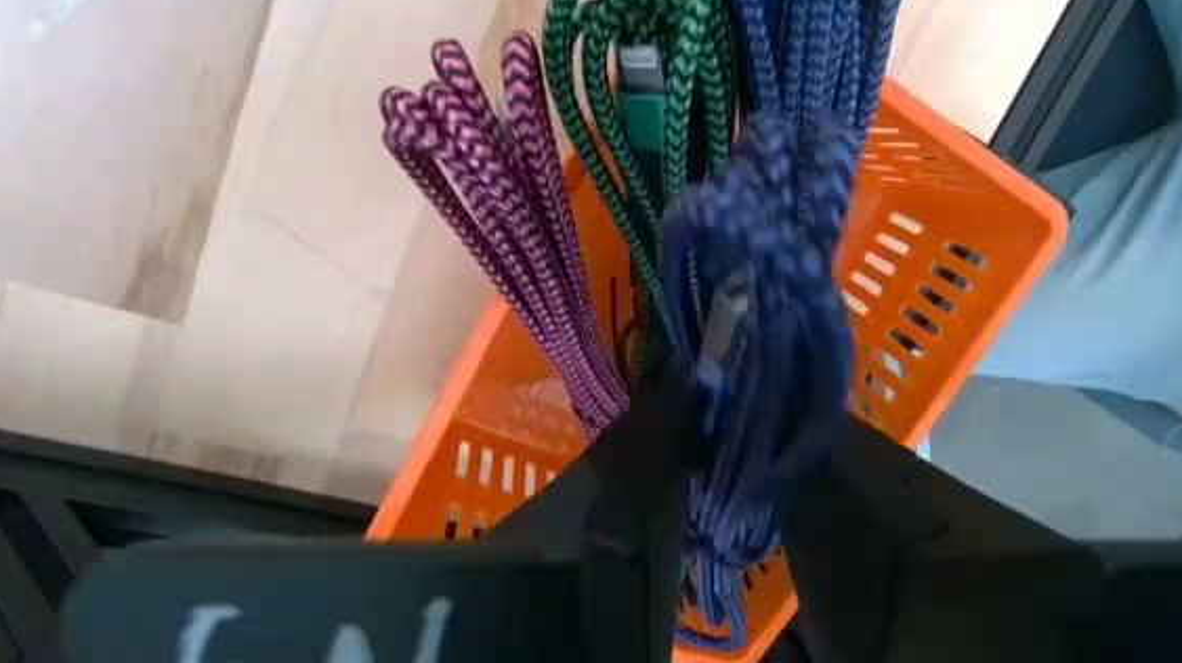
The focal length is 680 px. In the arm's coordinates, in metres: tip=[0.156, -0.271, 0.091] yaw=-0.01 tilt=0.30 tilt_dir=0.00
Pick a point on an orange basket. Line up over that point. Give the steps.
Orange basket: at (954, 229)
Where the gripper would land: (600, 243)
Offset right in the image ≈ 0.084 m
Offset up in the image ≈ 0.010 m
Image right, in the arm's axes = (cos(yaw), sin(yaw)) = (cos(-0.01), sin(-0.01)) = (1.000, -0.010)
Image up, in the arm's axes = (-sin(yaw), cos(yaw)) = (0.010, 1.000)
Move = offset right × image right + offset up × image up = 0.084 × (1.000, -0.010) + 0.010 × (0.010, 1.000) = (0.084, 0.009) m
Target = tip + move = (0.156, -0.271) + (0.084, 0.009) = (0.240, -0.262) m
Length of the move = √(0.084² + 0.009²) = 0.084 m
Lined up to begin with (within 0.02 m)? 0.084 ≥ 0.02, so no
